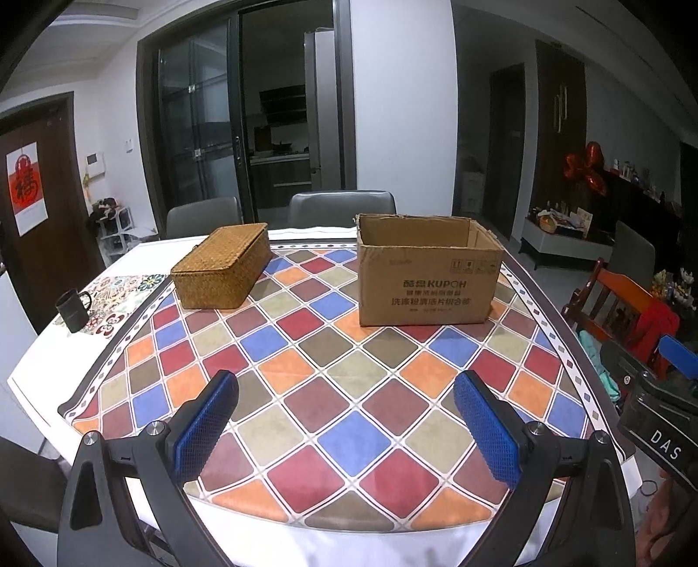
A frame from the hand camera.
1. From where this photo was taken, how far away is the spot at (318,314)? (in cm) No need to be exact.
49 cm, roughly.
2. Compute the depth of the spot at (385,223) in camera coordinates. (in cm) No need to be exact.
It's 49 cm away.
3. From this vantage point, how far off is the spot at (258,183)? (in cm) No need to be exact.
Approximately 332 cm.
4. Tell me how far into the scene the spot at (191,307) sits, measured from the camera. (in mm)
I'd estimate 514 mm.
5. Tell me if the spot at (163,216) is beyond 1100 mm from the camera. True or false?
True
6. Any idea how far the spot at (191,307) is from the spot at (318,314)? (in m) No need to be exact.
My estimate is 0.29 m.
